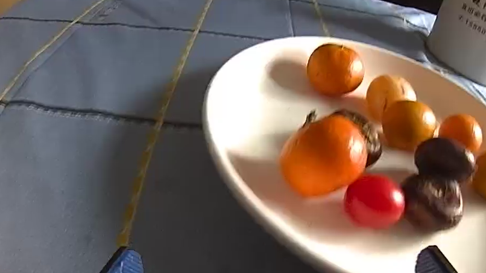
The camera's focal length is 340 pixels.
Query: how wide the orange fruit near (323,158) is? (Unit: mm) A rough figure will do. Return JSON.
Result: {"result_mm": 45}
Query: Say the depth of the red tomato near (372,200). (Unit: mm) A rough figure will do. Return JSON.
Result: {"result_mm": 164}
Query: Say the depth of the orange fruit near (323,158). (Unit: mm) A rough figure will do. Return JSON.
Result: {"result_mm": 159}
